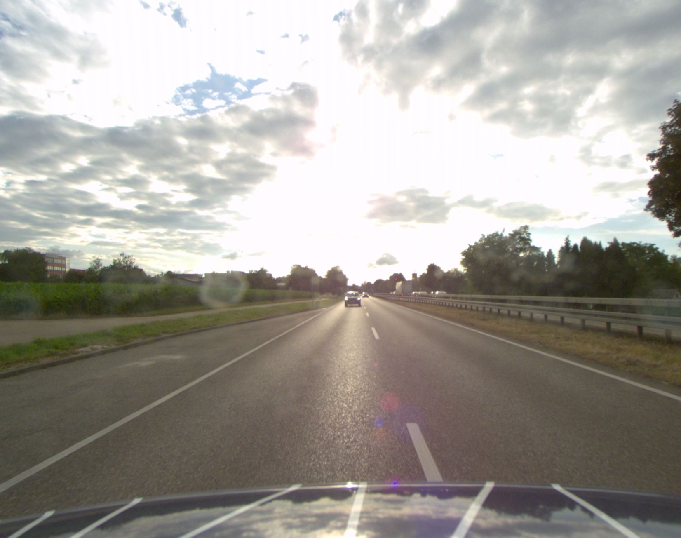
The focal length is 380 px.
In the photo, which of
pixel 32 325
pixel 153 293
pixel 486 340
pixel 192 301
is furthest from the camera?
pixel 192 301

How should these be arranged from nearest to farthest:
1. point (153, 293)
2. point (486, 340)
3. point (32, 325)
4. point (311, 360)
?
1. point (311, 360)
2. point (486, 340)
3. point (32, 325)
4. point (153, 293)

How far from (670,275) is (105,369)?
9425 cm

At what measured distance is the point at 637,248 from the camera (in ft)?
233

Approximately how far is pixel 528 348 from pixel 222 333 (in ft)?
38.2

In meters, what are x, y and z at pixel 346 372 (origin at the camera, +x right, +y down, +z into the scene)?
(0.16, 2.16, 7.63)

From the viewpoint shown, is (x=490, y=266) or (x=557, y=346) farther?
(x=490, y=266)

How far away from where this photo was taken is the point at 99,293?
22.1 metres

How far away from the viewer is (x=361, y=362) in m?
8.63

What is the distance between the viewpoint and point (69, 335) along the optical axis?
13.5m

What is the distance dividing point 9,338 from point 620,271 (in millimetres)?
46964

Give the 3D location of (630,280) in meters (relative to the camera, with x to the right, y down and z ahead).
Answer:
(30.36, 1.27, 37.24)

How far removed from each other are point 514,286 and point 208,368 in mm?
47316

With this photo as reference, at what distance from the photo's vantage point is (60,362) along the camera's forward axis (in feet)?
29.5

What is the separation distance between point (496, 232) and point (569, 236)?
364 inches

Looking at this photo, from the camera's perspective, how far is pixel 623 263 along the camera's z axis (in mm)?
37563

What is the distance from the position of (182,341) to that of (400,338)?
25.3 feet

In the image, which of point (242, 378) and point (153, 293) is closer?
point (242, 378)

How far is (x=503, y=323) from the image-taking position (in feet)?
53.5

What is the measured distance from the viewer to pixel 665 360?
776 cm

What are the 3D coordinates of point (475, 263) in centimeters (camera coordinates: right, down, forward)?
(2191, -82, 5917)

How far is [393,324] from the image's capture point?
17.9 metres

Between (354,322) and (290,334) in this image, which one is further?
(354,322)
